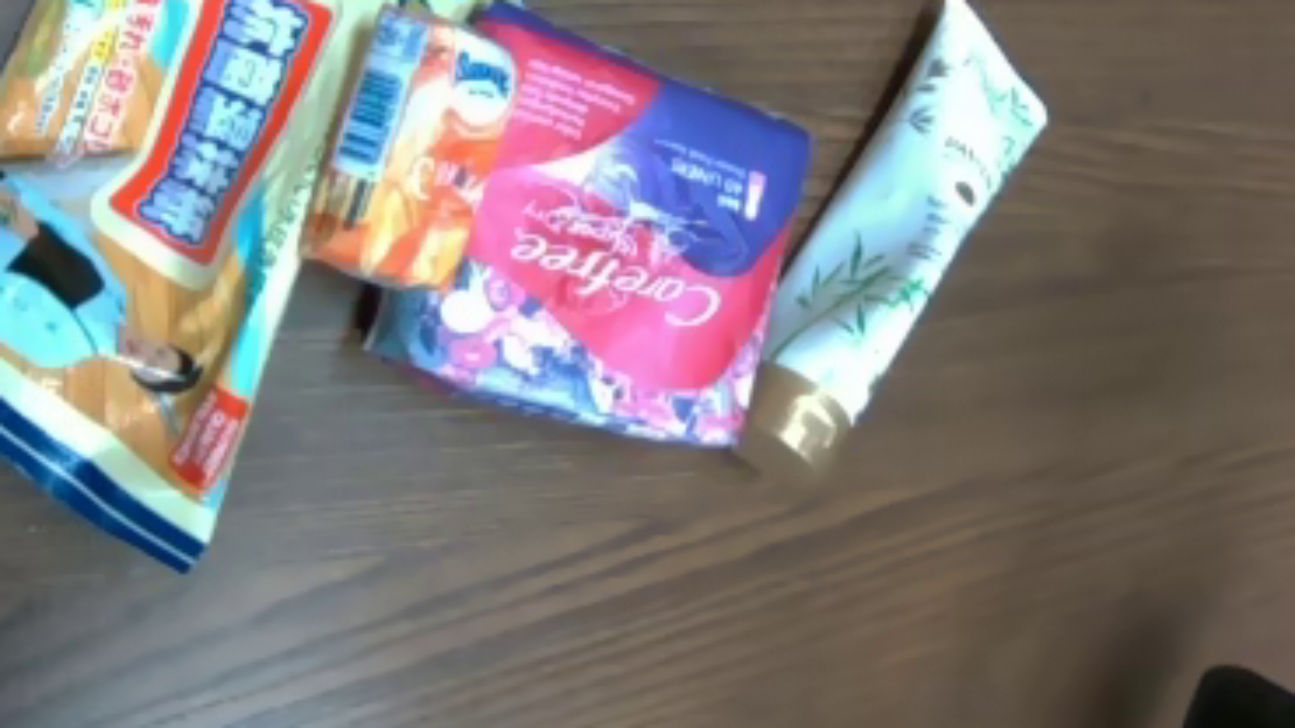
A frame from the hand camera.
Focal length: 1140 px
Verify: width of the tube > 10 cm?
No
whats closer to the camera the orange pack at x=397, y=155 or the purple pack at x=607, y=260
The orange pack
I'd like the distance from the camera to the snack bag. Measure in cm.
~34.0 cm
